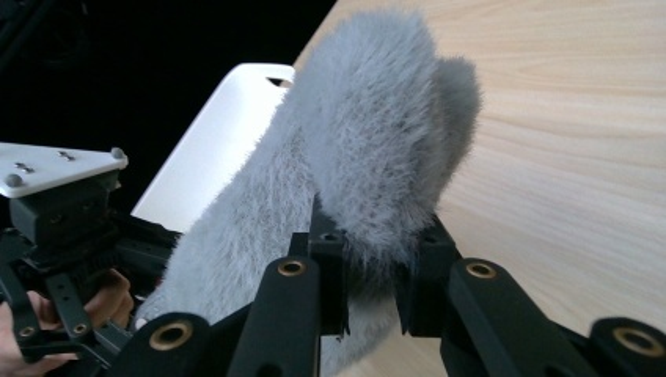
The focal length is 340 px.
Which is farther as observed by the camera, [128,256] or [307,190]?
[128,256]

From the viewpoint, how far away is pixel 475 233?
0.246 meters

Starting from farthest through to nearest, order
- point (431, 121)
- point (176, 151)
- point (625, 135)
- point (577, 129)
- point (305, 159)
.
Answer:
1. point (176, 151)
2. point (577, 129)
3. point (625, 135)
4. point (305, 159)
5. point (431, 121)

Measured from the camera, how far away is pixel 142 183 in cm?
98.6

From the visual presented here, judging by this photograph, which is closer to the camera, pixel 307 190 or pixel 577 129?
pixel 307 190

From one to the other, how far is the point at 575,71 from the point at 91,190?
0.352 metres

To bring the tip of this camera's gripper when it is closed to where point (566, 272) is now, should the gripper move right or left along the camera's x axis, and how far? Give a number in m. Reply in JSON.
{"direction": "right", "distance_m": 0.129}

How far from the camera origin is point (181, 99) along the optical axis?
97.8 cm

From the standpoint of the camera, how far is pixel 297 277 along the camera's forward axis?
0.220 ft

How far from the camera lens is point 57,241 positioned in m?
0.214

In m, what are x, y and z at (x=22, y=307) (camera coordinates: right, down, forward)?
(-0.166, 0.064, 0.182)

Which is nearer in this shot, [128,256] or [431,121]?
[431,121]

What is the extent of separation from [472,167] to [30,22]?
3.091 feet

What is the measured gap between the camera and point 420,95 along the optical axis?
8.1 cm

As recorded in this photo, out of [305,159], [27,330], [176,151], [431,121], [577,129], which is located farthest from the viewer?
[176,151]

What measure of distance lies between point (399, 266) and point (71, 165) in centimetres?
22.4

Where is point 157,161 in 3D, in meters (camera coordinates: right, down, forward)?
(-0.510, -0.080, 0.994)

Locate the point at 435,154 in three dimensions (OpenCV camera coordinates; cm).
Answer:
(2.5, -0.8, 8.3)

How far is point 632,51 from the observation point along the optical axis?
23.4cm

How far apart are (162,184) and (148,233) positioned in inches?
9.47

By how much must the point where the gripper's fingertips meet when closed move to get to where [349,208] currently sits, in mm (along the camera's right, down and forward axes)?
(-5, -2, -26)

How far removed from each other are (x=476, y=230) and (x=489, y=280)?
0.641 feet

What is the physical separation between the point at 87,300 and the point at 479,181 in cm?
29.9

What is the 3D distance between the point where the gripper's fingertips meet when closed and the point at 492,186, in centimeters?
17.9

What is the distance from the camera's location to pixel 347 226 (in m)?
0.086

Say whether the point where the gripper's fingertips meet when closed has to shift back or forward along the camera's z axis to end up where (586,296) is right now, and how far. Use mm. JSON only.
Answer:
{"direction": "forward", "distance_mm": 76}

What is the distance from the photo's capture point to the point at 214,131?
0.478 meters
